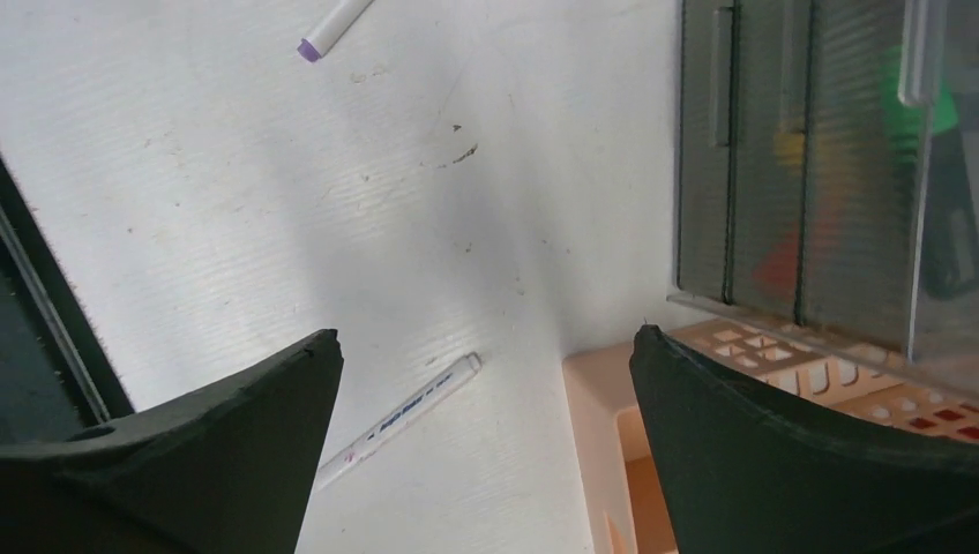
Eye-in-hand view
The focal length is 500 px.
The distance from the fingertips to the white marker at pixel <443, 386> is 7 in.
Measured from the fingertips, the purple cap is 9 in away.
